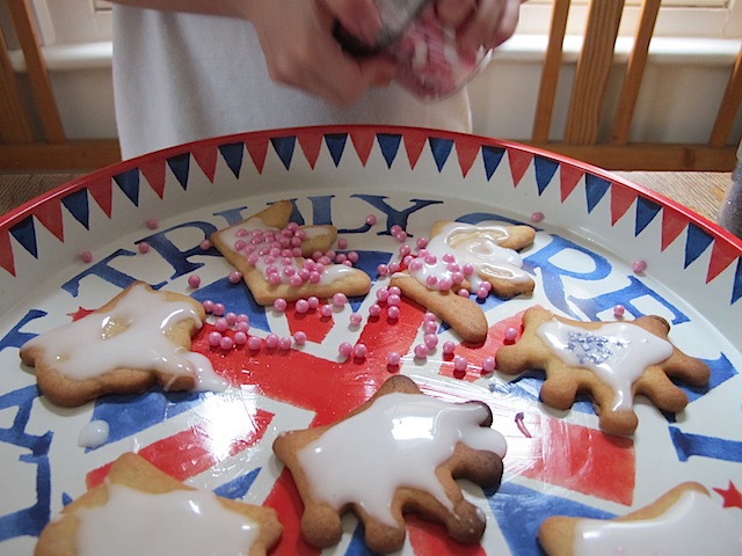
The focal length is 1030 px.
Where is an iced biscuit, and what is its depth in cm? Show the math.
Pixel: (394, 466)
Endpoints: (297, 484), (503, 445)
Size in the image = √((503 - 297)² + (484 - 445)²) = 210 px
Actual size ≈ 7.5 cm
Distance = focal length · actual size / size in the image = 1030 · 7.5 / 210 = 36.8 cm
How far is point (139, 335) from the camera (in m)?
0.42
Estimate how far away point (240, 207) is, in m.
0.51
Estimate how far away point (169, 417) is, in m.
0.39
